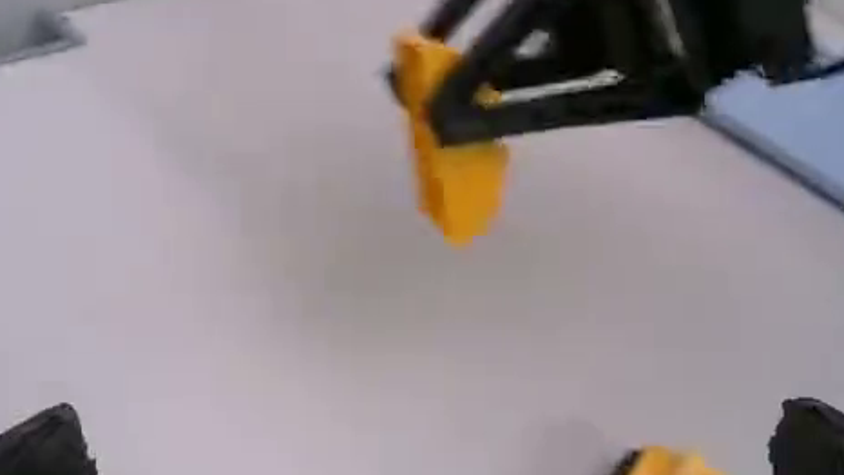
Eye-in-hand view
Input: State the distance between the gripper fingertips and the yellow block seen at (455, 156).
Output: That's about 125 millimetres.
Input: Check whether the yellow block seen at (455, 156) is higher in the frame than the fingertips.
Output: Yes.
